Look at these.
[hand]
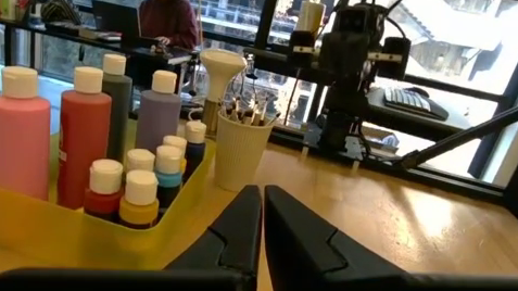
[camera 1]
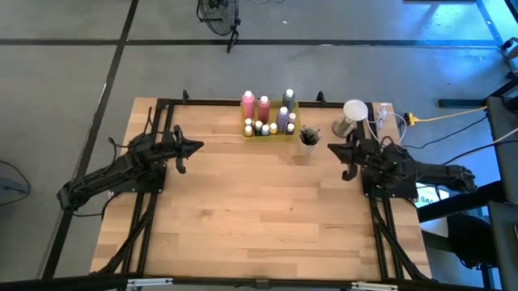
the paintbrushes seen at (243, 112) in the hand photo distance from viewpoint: 49.5 cm.
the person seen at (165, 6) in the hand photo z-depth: 230.2 cm.
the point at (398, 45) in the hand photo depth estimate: 54.8 cm.
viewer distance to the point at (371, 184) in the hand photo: 69.1 cm.
